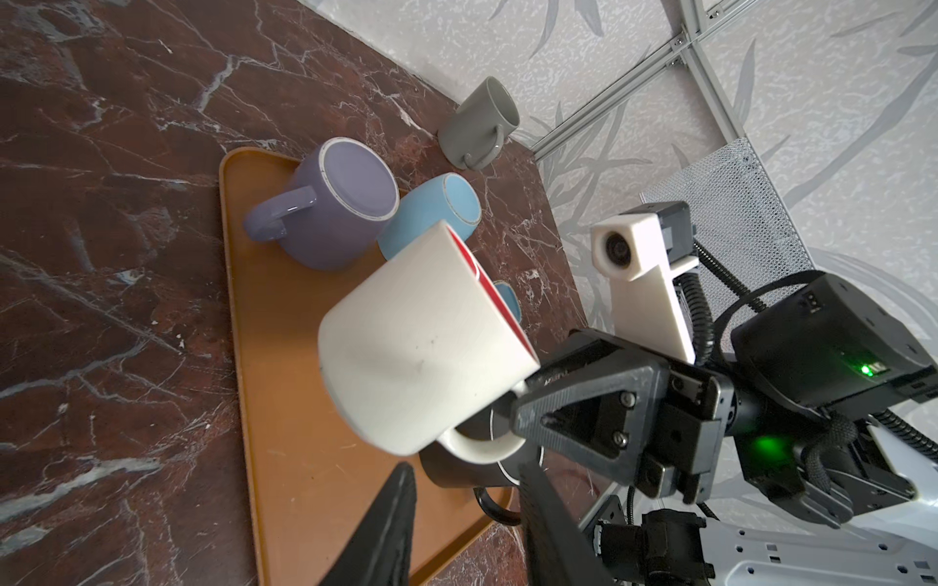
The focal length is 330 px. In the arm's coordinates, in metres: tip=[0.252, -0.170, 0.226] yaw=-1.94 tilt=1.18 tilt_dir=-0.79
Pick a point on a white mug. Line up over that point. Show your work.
White mug: pixel (425, 346)
Where the gripper would land: (241, 498)
Offset right in the picture ≈ 0.001 m
Offset up in the picture ≈ 0.045 m
Picture right, in the arm's axes = (cos(yaw), sin(yaw)) = (cos(-1.94), sin(-1.94)) = (-0.361, -0.933)
Picture up, in the arm's axes = (-sin(yaw), cos(yaw)) = (0.933, -0.361)
Move = offset right × picture right + offset up × picture up = 0.001 × (-0.361, -0.933) + 0.045 × (0.933, -0.361) = (0.042, -0.017) m
New position = tip + move = (0.252, -0.170) + (0.042, -0.017) = (0.294, -0.187) m
Length of the move = √(0.042² + (-0.017)²) = 0.045 m
Lined up to begin with (within 0.02 m)? 0.045 ≥ 0.02, so no
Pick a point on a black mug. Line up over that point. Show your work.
Black mug: pixel (451, 472)
Where the gripper would land: (241, 498)
Offset right in the picture ≈ 0.161 m
Offset up in the picture ≈ 0.018 m
Picture right, in the arm's axes = (cos(yaw), sin(yaw)) = (cos(-1.94), sin(-1.94)) = (-0.361, -0.933)
Picture up, in the arm's axes = (-sin(yaw), cos(yaw)) = (0.933, -0.361)
Move = offset right × picture right + offset up × picture up = 0.161 × (-0.361, -0.933) + 0.018 × (0.933, -0.361) = (-0.041, -0.157) m
New position = tip + move = (0.252, -0.170) + (-0.041, -0.157) = (0.211, -0.327) m
Length of the move = √((-0.041)² + (-0.157)²) = 0.162 m
Lined up to begin with (within 0.02 m)? 0.162 ≥ 0.02, so no
